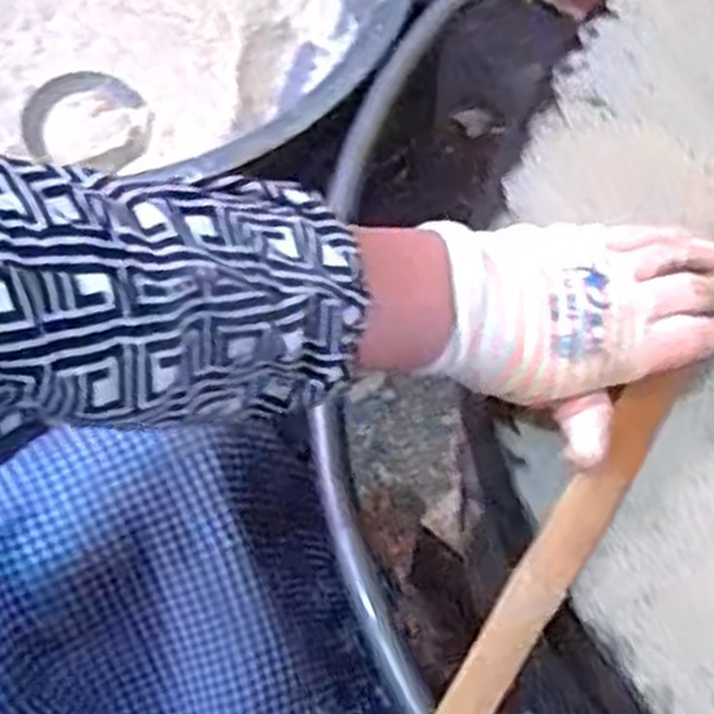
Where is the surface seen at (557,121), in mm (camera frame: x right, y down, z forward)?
(114, -132, 550)

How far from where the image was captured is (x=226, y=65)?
92.3 centimetres

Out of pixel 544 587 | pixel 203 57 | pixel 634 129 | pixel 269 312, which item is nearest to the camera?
pixel 269 312

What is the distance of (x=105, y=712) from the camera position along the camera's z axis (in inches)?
19.60

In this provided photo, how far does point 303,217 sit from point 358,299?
38 mm

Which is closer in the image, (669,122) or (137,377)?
(137,377)

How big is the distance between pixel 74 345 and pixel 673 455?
0.957 feet

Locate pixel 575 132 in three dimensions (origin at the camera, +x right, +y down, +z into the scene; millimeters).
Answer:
(124, -126, 547)

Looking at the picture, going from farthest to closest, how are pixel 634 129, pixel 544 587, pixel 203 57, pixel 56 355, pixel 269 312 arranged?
pixel 203 57 → pixel 634 129 → pixel 544 587 → pixel 269 312 → pixel 56 355

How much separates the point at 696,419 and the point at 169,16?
651 mm

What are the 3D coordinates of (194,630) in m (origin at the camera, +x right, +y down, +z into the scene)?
(-0.088, 0.149, 0.516)

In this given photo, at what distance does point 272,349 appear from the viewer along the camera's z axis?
362 mm

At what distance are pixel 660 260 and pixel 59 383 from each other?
0.284 m

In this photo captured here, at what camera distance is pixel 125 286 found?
32.0cm

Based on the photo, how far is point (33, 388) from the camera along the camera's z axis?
1.004 feet

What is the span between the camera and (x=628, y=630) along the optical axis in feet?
1.414

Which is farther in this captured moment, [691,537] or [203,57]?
[203,57]

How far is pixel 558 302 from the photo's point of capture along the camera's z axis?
42.8 centimetres

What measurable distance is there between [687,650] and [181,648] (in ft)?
0.866

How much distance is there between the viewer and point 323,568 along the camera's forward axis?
0.528 m

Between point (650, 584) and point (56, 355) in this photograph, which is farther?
point (650, 584)

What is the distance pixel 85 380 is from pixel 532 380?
0.205m

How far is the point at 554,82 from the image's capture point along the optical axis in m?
0.560
